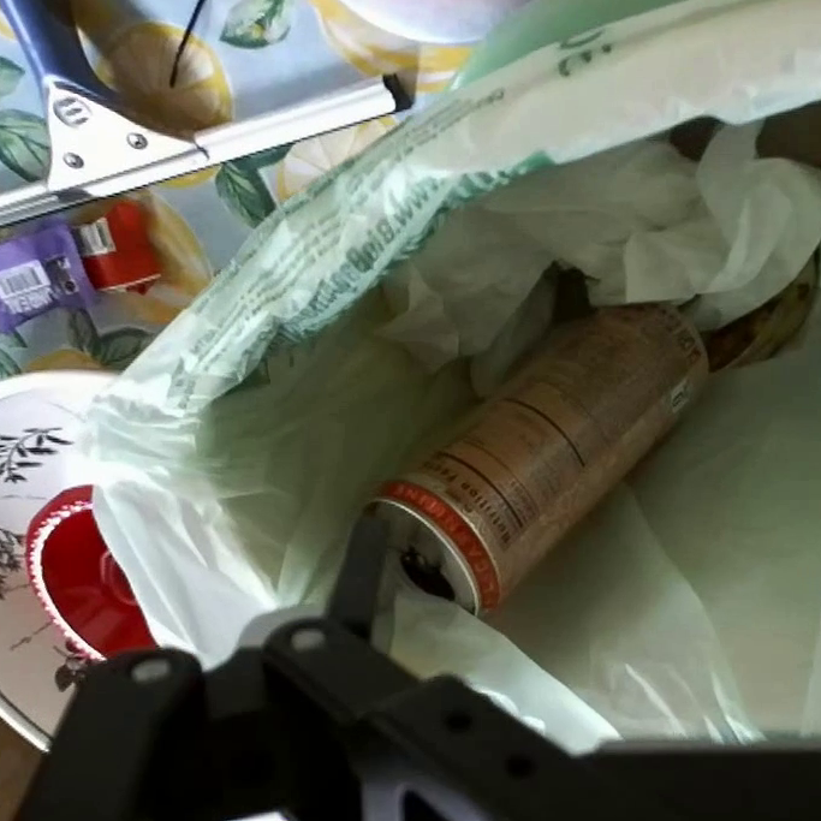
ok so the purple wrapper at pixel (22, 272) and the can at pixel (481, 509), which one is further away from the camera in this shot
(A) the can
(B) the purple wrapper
B
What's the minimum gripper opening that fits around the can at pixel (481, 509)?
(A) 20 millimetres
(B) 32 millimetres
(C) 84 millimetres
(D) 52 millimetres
D
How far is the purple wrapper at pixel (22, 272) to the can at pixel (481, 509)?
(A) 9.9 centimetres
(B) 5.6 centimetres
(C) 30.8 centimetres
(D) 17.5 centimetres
C
